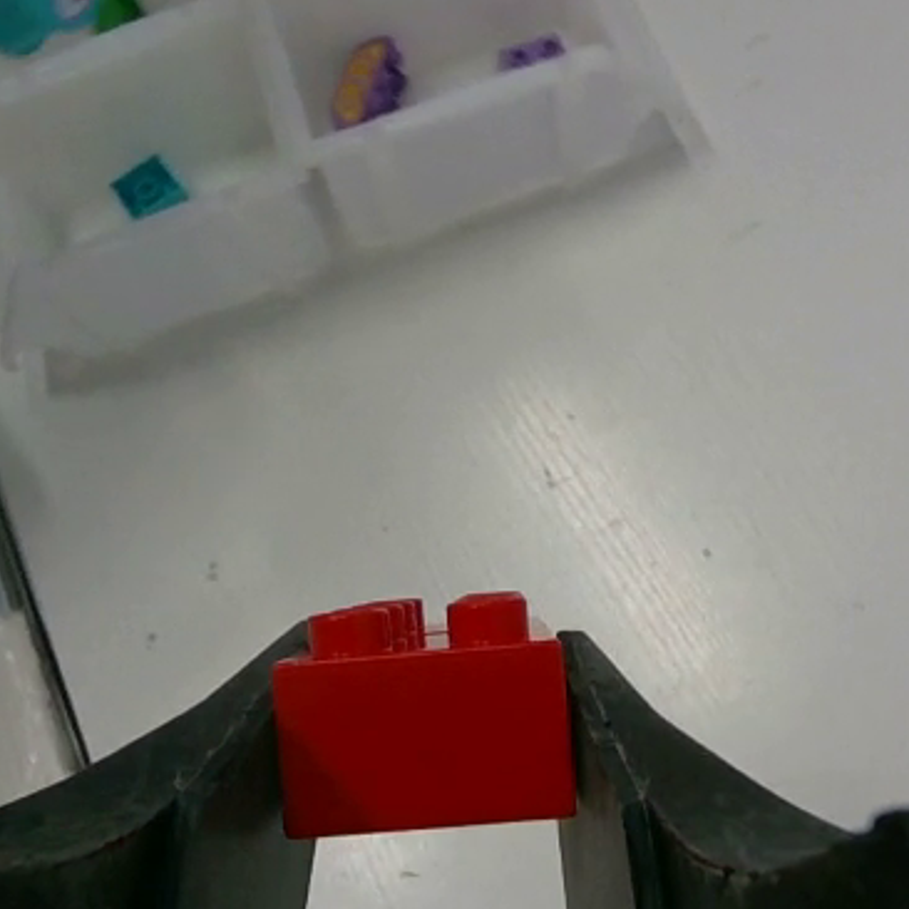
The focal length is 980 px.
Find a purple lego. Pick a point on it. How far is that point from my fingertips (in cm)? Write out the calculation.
Where the fingertips would meet: at (440, 647), depth: about 14.9 cm
Purple lego: at (371, 85), depth: about 48.4 cm
Forward = object depth - fingertip depth = 48.4 - 14.9 = 33.5 cm
Right of the fingertips: about -4.7 cm
Down from the fingertips: about -23.8 cm
Straight-line distance = sqrt(forward^2 + right^2 + down^2) = sqrt(33.5^2 + (-4.7)^2 + (-23.8)^2) = 41.4 cm
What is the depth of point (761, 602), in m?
0.40
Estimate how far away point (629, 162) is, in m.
0.48
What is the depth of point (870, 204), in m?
0.45
